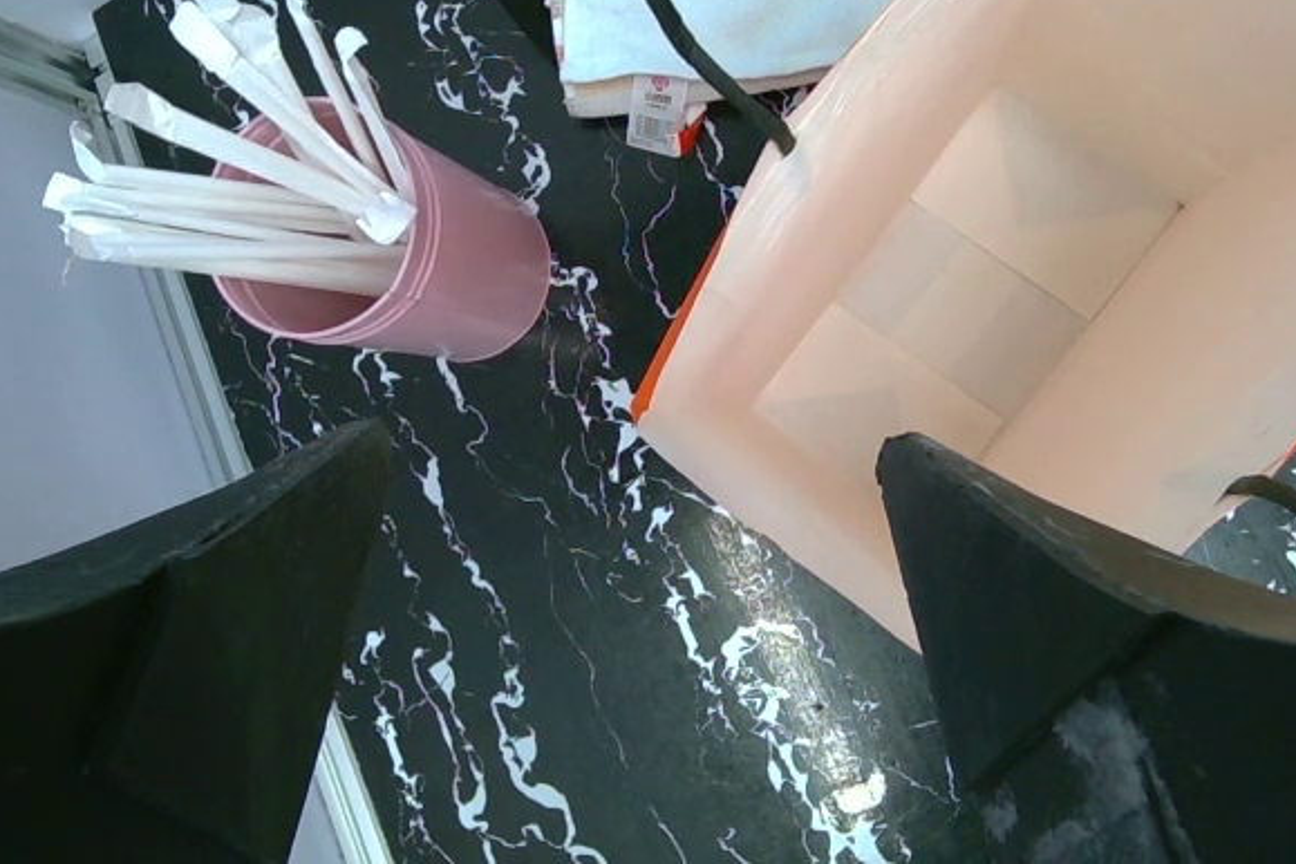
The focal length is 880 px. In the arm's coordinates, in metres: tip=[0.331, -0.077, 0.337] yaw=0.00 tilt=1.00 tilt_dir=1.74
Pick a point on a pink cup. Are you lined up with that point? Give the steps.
Pink cup: at (464, 298)
Where the gripper would land if lowered vertically: (696, 444)
Gap right in the picture ≈ -0.143 m
Gap up in the picture ≈ 0.065 m
Picture right, in the arm's axes = (cos(yaw), sin(yaw)) = (cos(0.00), sin(0.00)) = (1.000, 0.000)
Picture up, in the arm's axes = (-sin(yaw), cos(yaw)) = (0.000, 1.000)
Move = gap right × picture right + gap up × picture up = -0.143 × (1.000, 0.000) + 0.065 × (0.000, 1.000) = (-0.143, 0.065) m
Target = tip + move = (0.331, -0.077) + (-0.143, 0.065) = (0.188, -0.012) m
Length of the move = √((-0.143)² + 0.065²) = 0.157 m
Lined up (within 0.02 m)? 0.157 ≥ 0.02, so no
